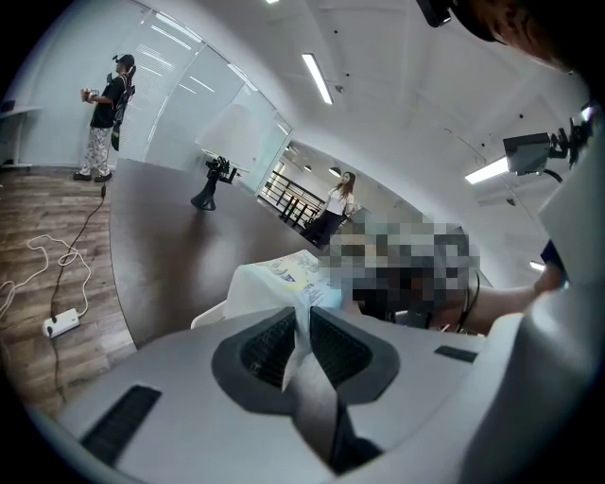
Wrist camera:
From the viewpoint of this photo, point 409,127 is 227 cm away.
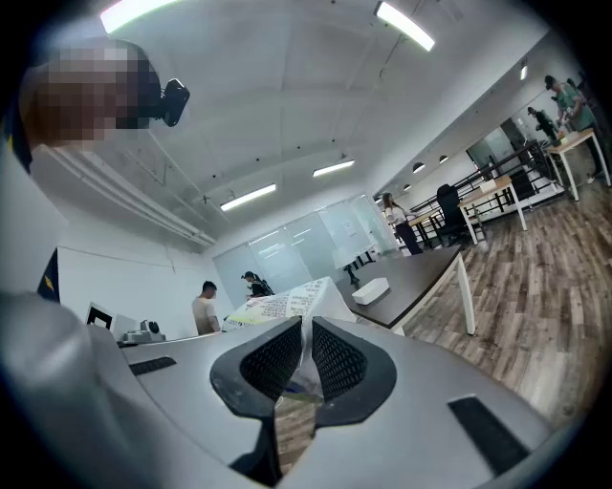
From the viewpoint of this photo, point 280,191 is 390 cm away.
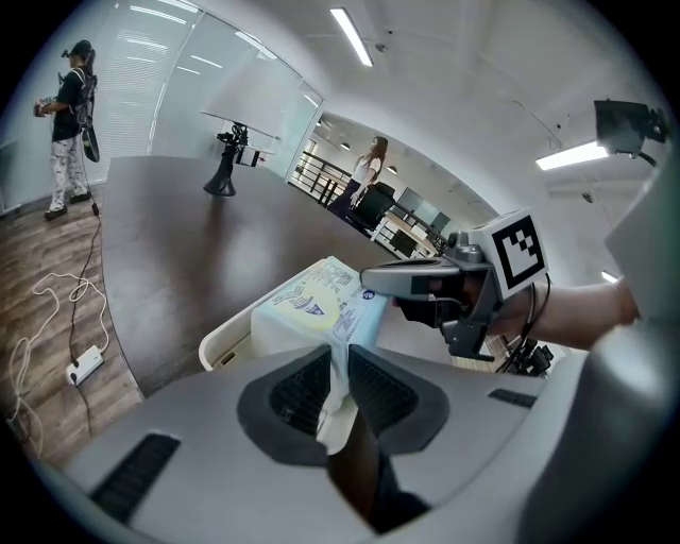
From the viewpoint of this photo, point 245,150 is 210 cm away.
